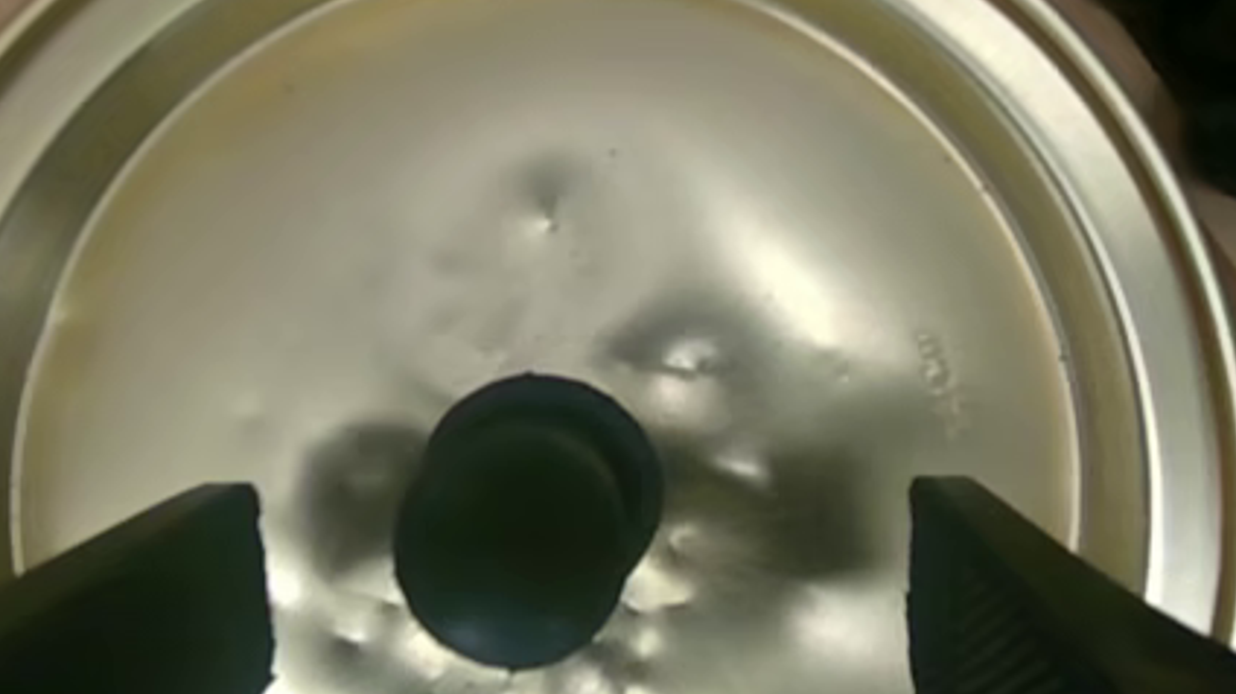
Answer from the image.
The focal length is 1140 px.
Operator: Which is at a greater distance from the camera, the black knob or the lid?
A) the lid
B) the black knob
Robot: A
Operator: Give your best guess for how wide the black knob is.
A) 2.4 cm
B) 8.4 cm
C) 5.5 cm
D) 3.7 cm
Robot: A
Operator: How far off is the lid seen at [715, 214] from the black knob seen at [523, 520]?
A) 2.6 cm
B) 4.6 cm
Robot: B
